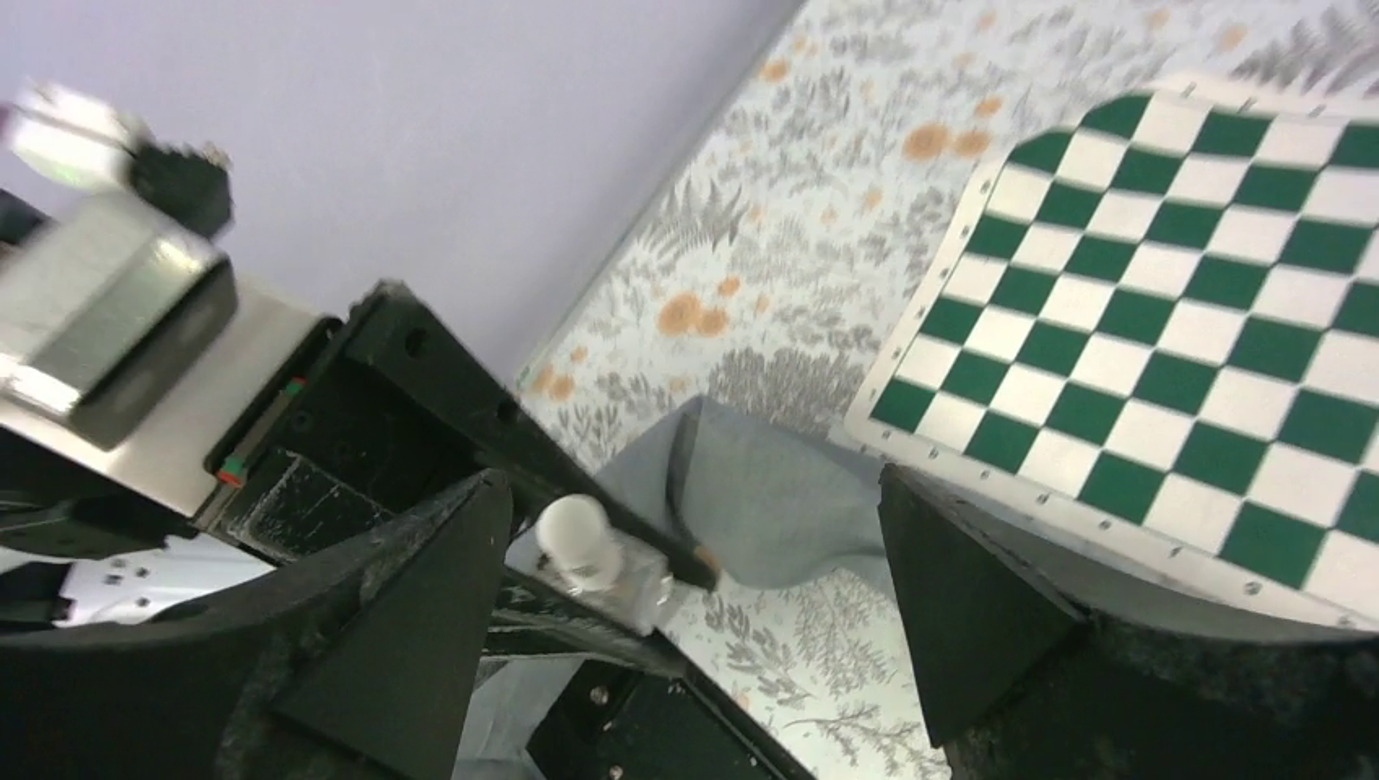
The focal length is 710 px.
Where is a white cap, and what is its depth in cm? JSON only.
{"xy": [576, 540], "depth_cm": 16.5}
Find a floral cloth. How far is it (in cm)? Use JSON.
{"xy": [743, 307], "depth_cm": 62.8}
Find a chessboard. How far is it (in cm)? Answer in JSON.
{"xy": [1122, 377], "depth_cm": 44.1}
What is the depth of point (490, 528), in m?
0.135
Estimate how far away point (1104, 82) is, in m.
0.541
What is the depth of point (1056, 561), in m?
0.092
